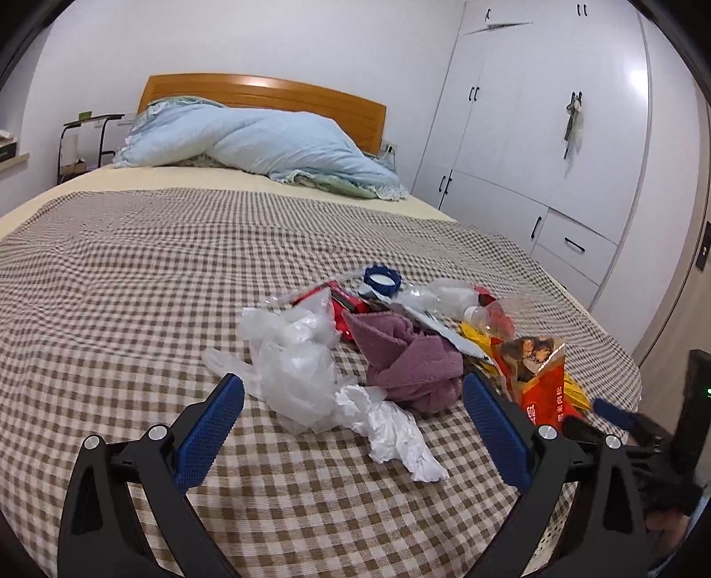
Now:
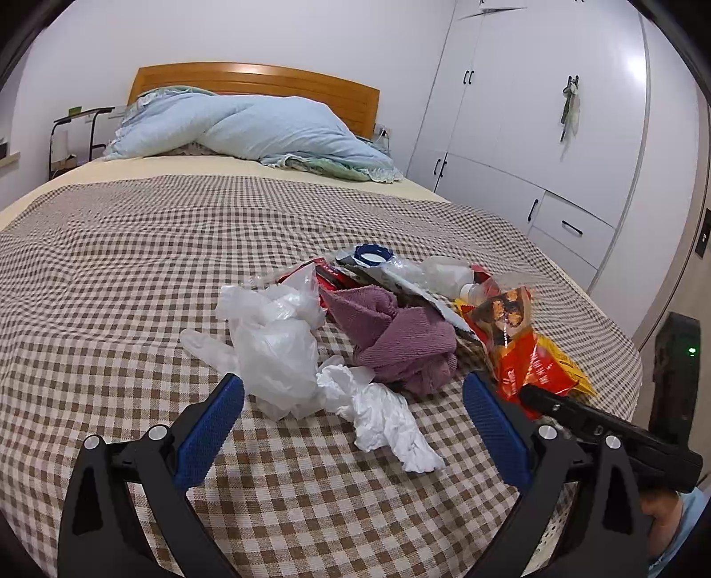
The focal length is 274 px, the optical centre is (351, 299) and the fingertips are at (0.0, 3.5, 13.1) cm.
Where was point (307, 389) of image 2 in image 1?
[327, 407]
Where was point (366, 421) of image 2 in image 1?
[380, 435]
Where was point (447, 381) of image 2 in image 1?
[453, 402]
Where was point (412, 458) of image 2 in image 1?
[420, 469]
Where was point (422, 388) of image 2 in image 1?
[429, 407]
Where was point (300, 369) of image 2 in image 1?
[320, 388]
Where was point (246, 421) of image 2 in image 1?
[268, 436]
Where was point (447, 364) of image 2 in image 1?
[453, 388]
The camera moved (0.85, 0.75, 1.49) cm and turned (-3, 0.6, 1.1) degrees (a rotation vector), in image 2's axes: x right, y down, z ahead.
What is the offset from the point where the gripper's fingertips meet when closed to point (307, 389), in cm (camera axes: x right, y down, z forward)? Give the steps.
In image 1: (327, 407)
Lens distortion: small
Without the rotation = (327, 407) rotated by (3, -0.6, -1.1) degrees = (326, 391)
Shift in x = 326 − 307 = 19 px
Pixels from centre = 326 − 351 = -25 px
Depth = (focal length × move right − pixels from centre × move ahead) ÷ shift = (274 × 0.85 − (-25) × 1.49) ÷ 19 = (232.9 − (-37.25)) ÷ 19 = 270.15 ÷ 19 = 14.2 cm
Right of the camera ≈ -2.4 cm
Down from the camera ≈ 4.9 cm
Offset = (right, down, depth) − fingertips = (-2.4, 4.9, 14.2) − (0.0, 3.5, 13.1) = (-2.4, 1.4, 1.1) cm
If I closed now, would that point be between the fingertips? maybe
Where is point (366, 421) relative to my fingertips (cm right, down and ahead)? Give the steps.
In image 1: (380, 435)
Lens distortion: too large to triangulate
Depth ≈ 12.8 cm
Right of the camera ≈ 0.8 cm
Down from the camera ≈ 6.1 cm
Offset = (right, down, depth) − fingertips = (0.8, 6.1, 12.8) − (0.0, 3.5, 13.1) = (0.8, 2.6, -0.3) cm
If I closed now, would that point be between the fingertips? no
